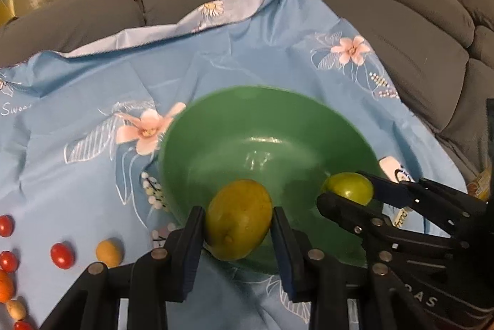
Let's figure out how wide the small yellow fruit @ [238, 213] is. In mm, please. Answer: roughly 34 mm
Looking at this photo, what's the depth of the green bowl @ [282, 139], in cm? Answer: roughly 27.9 cm
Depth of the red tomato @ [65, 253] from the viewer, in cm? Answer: roughly 14.8 cm
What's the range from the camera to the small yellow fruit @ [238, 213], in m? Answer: roughly 0.103 m
